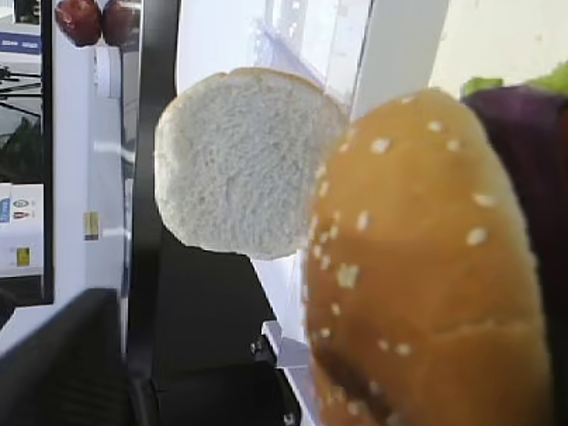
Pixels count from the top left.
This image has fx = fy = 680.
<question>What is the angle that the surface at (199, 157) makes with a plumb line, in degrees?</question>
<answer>9</answer>
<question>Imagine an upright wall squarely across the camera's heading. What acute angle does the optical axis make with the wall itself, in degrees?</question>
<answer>71</answer>
